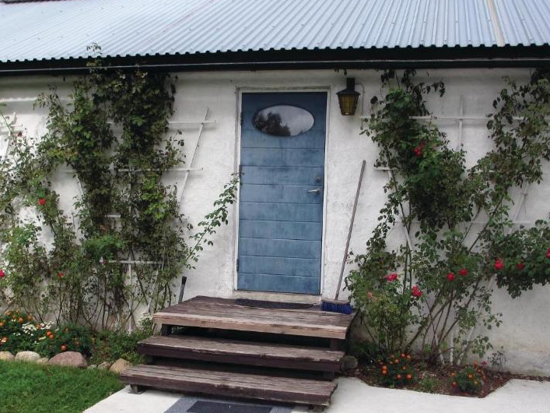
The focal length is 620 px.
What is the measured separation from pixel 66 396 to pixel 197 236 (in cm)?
206

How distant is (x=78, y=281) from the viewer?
6.32 metres

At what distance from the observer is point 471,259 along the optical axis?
5265 millimetres

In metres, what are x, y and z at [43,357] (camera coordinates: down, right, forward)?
(1.46, -2.23, 5.90)

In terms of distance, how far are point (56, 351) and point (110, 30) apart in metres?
3.70

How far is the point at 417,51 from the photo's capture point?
217 inches

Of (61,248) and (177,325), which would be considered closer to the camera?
(177,325)

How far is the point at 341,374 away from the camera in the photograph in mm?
5492

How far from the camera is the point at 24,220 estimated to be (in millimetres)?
6857

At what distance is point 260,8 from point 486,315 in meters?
4.40

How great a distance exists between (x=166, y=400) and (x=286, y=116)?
297 centimetres

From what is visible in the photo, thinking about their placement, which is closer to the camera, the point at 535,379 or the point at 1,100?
the point at 535,379

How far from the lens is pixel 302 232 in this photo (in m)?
6.16

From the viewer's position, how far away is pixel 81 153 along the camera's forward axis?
6.40 meters

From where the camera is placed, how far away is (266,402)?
15.7 ft

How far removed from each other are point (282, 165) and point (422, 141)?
1417mm

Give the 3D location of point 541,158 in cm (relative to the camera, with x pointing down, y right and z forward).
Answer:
(-42, 236, 557)

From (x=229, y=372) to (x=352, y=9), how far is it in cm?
428

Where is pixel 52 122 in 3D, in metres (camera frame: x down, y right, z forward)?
(-0.90, -2.38, 6.59)

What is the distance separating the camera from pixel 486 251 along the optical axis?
220 inches

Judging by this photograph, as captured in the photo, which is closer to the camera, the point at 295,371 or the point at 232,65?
the point at 295,371
